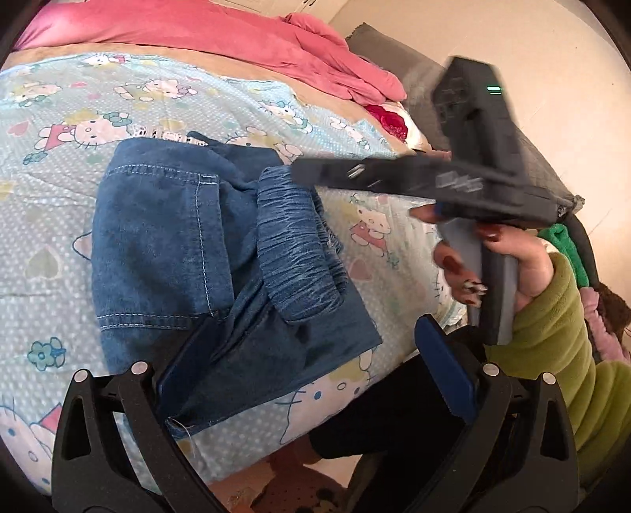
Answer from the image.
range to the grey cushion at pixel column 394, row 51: 129 cm.
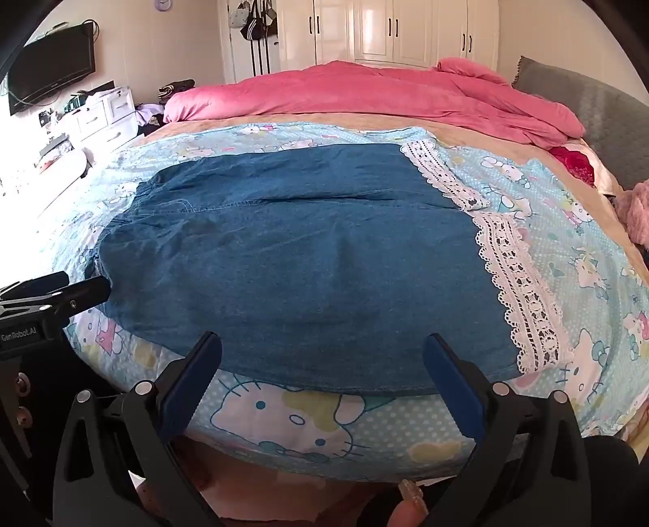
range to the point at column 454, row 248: 21 cm.
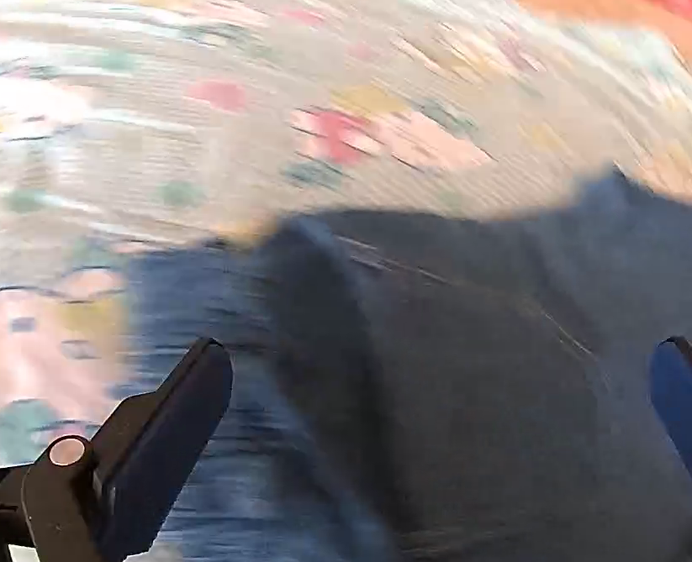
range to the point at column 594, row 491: 17 cm.
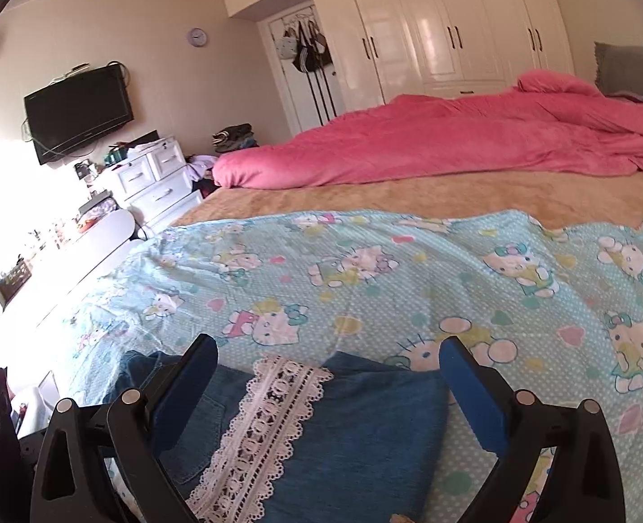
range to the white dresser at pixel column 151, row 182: 139 cm.
